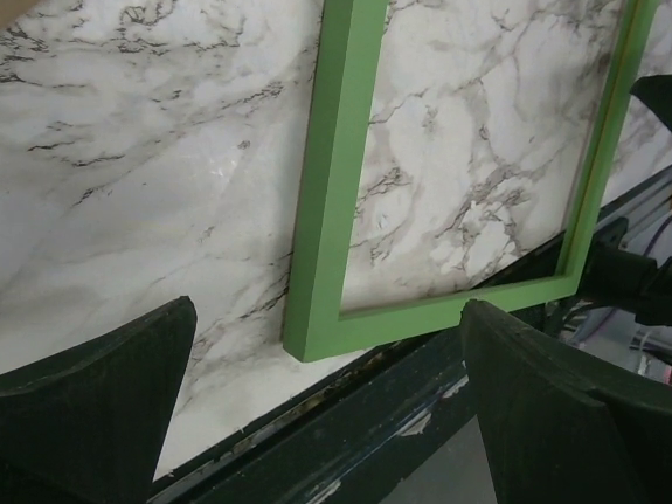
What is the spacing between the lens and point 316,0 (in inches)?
8.12

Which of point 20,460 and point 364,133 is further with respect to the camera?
point 364,133

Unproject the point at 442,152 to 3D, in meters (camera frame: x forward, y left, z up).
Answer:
(0.294, -0.069, 0.064)

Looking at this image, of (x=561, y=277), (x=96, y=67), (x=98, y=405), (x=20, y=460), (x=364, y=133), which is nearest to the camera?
(x=20, y=460)

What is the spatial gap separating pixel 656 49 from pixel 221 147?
513 mm

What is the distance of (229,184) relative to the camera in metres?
0.206

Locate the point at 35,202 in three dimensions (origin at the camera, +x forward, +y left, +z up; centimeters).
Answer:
(16.0, 10.4, 1.7)

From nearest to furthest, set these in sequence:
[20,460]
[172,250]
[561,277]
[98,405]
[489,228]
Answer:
[20,460], [98,405], [172,250], [489,228], [561,277]

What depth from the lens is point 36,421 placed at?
0.074 m

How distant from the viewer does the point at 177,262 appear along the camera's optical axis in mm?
200

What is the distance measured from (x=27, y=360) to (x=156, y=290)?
0.052 meters

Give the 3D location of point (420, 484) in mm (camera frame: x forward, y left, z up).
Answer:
(406, -76, -209)

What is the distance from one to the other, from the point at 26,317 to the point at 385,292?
7.66 inches

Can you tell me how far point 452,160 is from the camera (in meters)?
0.304

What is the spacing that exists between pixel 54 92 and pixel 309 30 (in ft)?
0.358

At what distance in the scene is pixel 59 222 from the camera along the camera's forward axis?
16.7 centimetres

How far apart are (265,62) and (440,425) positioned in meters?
0.330

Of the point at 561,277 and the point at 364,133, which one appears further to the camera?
the point at 561,277

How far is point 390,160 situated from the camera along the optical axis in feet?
0.873

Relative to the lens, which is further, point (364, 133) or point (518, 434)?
point (364, 133)

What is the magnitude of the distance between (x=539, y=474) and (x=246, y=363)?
17.6 centimetres

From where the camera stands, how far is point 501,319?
119 millimetres

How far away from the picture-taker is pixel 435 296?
0.338 metres
